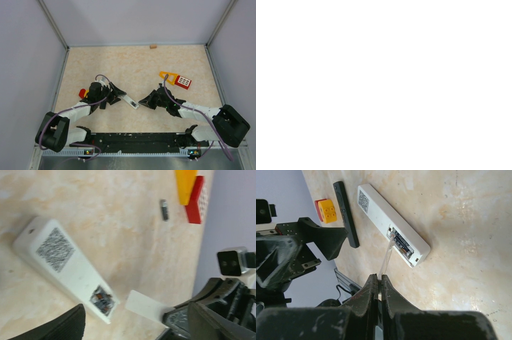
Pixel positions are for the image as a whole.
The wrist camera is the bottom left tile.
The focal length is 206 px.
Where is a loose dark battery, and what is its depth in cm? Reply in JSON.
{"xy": [164, 210], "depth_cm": 36.9}
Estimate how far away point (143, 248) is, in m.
0.344
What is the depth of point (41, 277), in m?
0.181
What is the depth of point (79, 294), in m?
0.198
